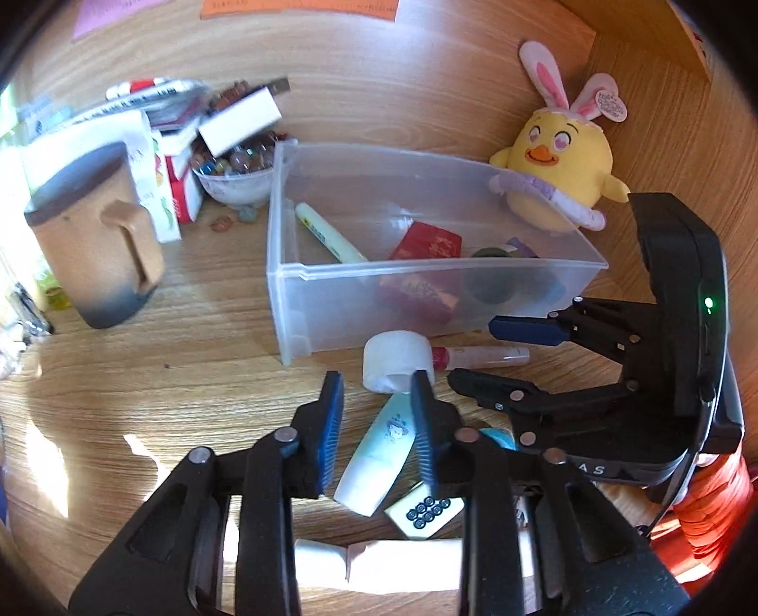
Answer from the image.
### How wide is the white roll at (x=393, y=356), so I know how far to open the claw?
0.037 m.

### Distance of the yellow plush chick at (x=562, y=148) relative to the red packet at (x=430, y=298)?
0.286 m.

### nearer the camera? the yellow plush chick at (x=562, y=148) or the white roll at (x=393, y=356)
The white roll.

